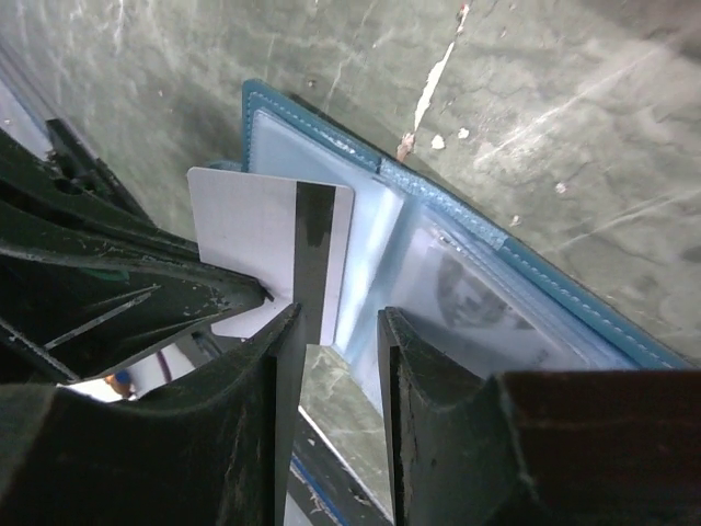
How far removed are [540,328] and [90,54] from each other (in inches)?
12.32

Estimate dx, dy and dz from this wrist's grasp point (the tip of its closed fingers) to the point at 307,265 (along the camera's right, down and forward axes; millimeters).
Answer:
(-16, -15, 12)

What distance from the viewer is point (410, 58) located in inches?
4.60

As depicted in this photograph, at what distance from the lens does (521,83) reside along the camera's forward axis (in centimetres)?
9.9

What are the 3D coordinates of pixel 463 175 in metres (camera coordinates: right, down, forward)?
(0.029, -0.023, 0.120)

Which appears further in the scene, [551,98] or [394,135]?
[394,135]

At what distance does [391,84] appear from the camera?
124 mm

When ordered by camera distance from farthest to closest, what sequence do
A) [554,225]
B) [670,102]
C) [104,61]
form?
[104,61], [554,225], [670,102]

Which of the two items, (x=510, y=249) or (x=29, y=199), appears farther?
(x=29, y=199)

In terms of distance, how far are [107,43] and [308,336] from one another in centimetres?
21.3

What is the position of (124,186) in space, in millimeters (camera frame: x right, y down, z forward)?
(-184, -57, 335)

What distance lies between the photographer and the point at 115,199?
1.111ft

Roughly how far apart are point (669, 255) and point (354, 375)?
12.9 cm

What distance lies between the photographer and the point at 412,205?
0.419 feet

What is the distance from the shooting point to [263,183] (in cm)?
14.4

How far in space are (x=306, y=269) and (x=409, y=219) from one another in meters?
0.05

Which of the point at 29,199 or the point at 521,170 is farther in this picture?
the point at 29,199

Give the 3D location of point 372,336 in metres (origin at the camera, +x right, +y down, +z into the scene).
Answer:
(0.005, 0.029, 0.165)

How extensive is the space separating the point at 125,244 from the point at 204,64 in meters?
0.09

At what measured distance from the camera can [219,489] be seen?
61 mm

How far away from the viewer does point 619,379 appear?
0.03 m

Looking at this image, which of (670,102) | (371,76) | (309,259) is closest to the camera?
(670,102)

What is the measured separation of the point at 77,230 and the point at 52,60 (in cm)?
27.3

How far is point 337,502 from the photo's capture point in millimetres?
281

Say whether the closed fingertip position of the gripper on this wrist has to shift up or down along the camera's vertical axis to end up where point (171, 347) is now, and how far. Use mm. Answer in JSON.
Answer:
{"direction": "down", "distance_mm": 67}

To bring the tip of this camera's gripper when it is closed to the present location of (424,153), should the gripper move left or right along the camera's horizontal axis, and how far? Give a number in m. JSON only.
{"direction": "right", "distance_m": 0.022}

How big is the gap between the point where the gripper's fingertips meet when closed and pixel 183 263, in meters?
0.06
